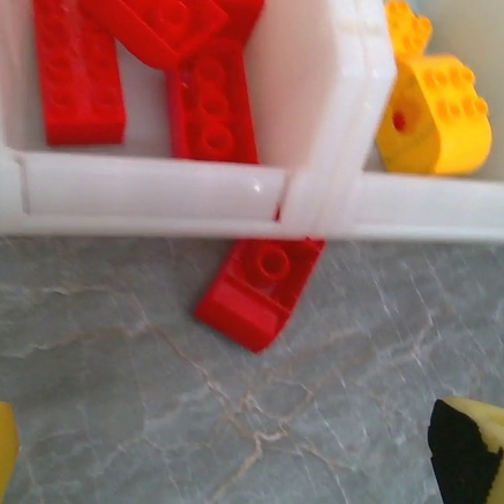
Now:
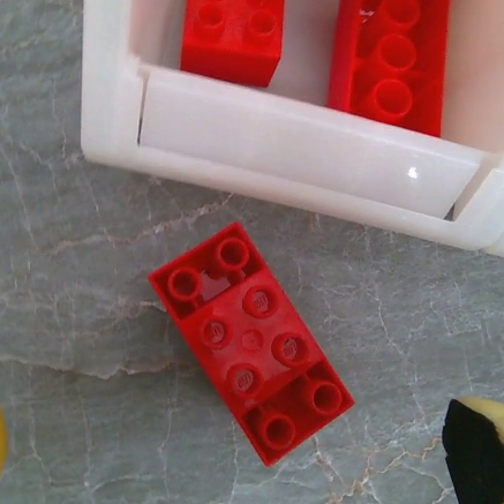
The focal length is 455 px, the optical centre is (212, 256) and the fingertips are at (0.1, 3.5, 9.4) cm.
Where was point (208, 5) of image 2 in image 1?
[59, 89]
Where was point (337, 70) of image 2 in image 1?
[173, 124]
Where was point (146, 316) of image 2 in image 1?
[50, 300]
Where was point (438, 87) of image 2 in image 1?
[249, 125]
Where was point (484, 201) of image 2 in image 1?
[294, 202]
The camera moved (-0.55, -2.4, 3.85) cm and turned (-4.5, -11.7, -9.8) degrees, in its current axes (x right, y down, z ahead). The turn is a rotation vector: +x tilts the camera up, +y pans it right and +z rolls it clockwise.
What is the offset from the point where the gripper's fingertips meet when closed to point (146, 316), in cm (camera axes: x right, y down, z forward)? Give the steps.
In image 1: (50, 300)
Lens distortion: small
Without the rotation = (50, 300) rotated by (4.5, 11.7, 9.8) degrees = (147, 244)
Parallax in y = 244 - 316 = -72 px
Pixels from centre = 244 - 256 = -12 px
Depth = (focal length * move down - pixels from centre * move ahead) / parallax = (455 * (-2.4) - (-12) * 3.85) / (-72) = (-1092 - (-46.2)) / (-72) = -1045.8 / (-72) = 14.5 cm
Right of the camera = (x - centre x) * depth / focal length = (146 - 212) * 14.5 / 455 = -2.1 cm
Down from the camera = (y - centre y) * depth / focal length = (316 - 256) * 14.5 / 455 = 1.9 cm
From the fingertips = (right, down, depth) - fingertips = (-2.1, 1.9, 14.5) - (0.1, 3.5, 9.4) = (-2.2, -1.6, 5.1) cm
Is that point where the fingertips would close? no
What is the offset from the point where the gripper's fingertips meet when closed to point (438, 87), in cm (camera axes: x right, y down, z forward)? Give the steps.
In image 1: (249, 125)
Lens distortion: small
Without the rotation = (249, 125) rotated by (4.5, 11.7, 9.8) degrees = (374, 96)
Parallax in x = 374 - 438 = -64 px
Pixels from centre = 374 - 212 = 162 px
Depth = (focal length * move right - pixels from centre * move ahead) / parallax = (455 * (-0.55) - 162 * 3.85) / (-64) = (-250.25 - 623.7) / (-64) = -873.95 / (-64) = 13.7 cm
Right of the camera = (x - centre x) * depth / focal length = (438 - 212) * 13.7 / 455 = 6.8 cm
Down from the camera = (y - centre y) * depth / focal length = (87 - 256) * 13.7 / 455 = -5.1 cm
From the fingertips = (right, down, depth) - fingertips = (6.8, -5.1, 13.7) - (0.1, 3.5, 9.4) = (6.7, -8.6, 4.3) cm
Is that point where the fingertips would close? no
